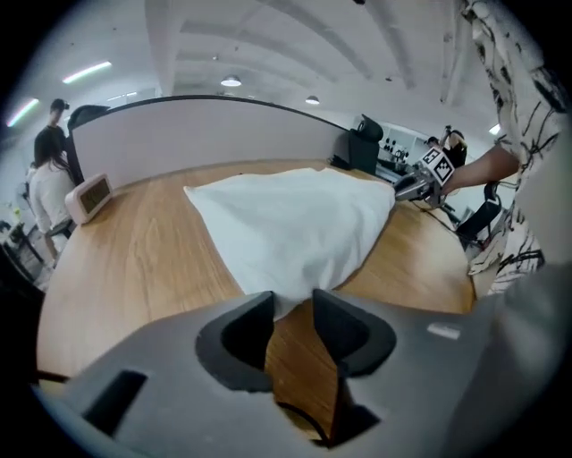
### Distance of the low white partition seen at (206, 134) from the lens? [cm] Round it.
37 centimeters.

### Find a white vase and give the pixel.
Not in this picture.

